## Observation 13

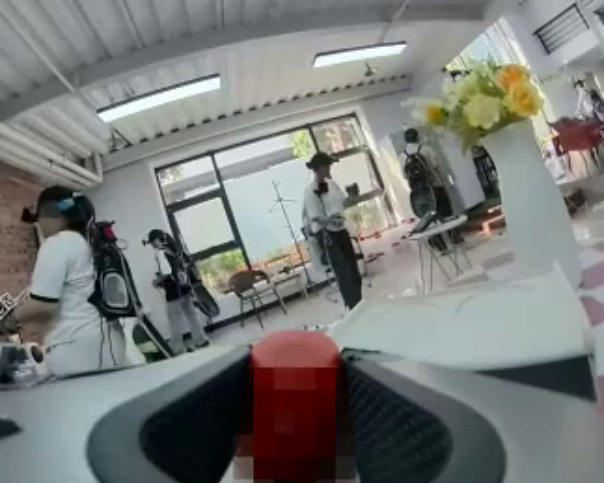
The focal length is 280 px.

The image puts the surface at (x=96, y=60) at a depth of 180 cm.
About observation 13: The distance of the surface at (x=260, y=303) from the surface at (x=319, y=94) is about 340 cm.
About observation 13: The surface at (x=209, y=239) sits 411 cm from the camera.
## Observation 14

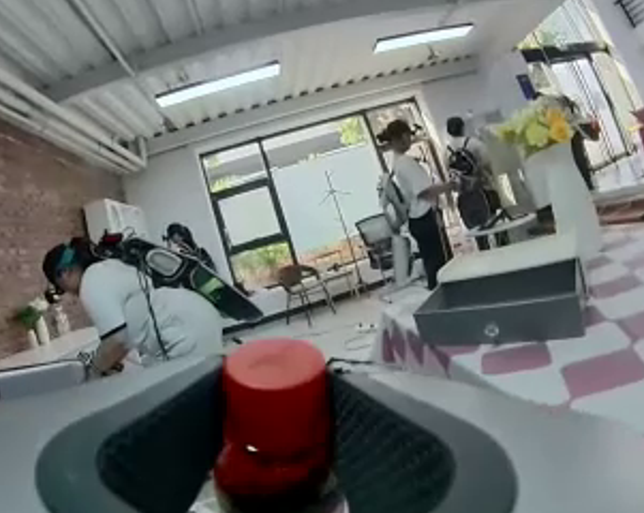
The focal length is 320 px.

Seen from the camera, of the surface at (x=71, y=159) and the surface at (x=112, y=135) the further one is the surface at (x=112, y=135).
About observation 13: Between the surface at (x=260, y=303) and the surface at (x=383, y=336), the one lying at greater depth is the surface at (x=260, y=303).
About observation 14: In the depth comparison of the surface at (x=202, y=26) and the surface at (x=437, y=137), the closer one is the surface at (x=202, y=26).
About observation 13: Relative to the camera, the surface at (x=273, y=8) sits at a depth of 204 cm.
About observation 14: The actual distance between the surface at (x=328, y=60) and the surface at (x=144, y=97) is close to 224 cm.
